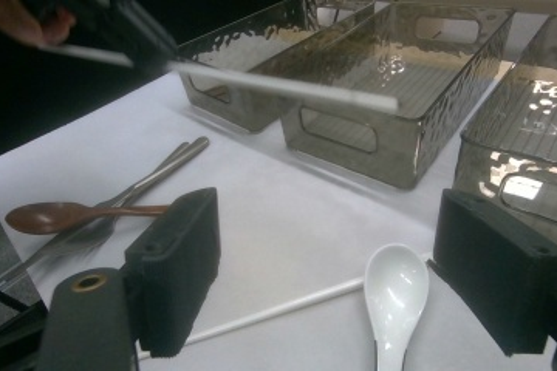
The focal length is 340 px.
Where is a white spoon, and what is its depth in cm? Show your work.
Location: (396, 289)
Edge pixels: (367, 307), (423, 307)
Size in pixels = 423 - 367 = 56 px
Real size ≈ 3.6 cm
Distance from the camera = focal length · real size / size in pixels = 340 · 3.6 / 56 = 21.9 cm
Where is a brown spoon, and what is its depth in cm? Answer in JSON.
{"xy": [45, 218], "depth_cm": 30.3}
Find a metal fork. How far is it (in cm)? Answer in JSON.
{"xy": [85, 235], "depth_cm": 31.7}
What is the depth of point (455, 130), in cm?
34.8
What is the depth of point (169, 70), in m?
0.225
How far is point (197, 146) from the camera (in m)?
0.396
